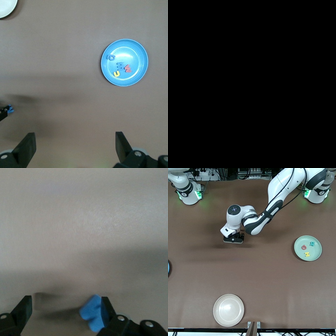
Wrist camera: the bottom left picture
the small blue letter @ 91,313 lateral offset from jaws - 2.9 cm to the right
